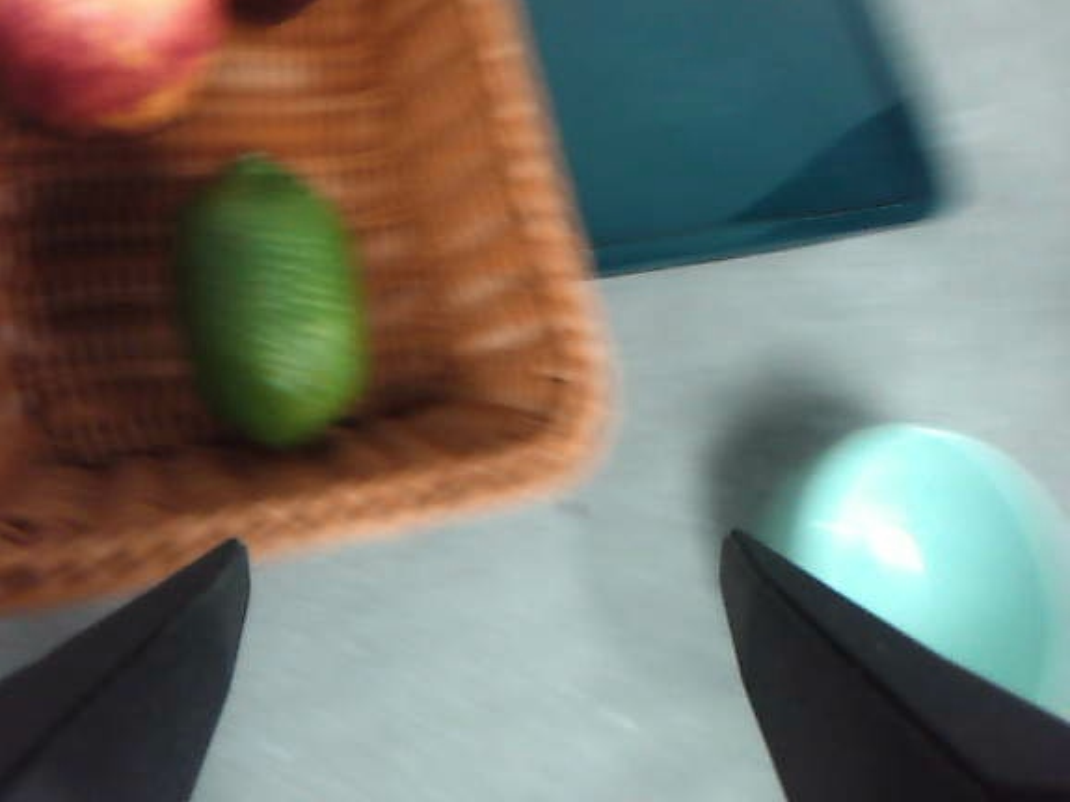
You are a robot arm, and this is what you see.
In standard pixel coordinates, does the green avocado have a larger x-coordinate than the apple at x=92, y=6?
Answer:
Yes.
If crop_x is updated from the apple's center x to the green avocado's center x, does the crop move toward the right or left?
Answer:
Right.
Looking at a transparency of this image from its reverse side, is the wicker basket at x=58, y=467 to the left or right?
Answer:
Right.
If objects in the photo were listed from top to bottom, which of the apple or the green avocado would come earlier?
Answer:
The apple.
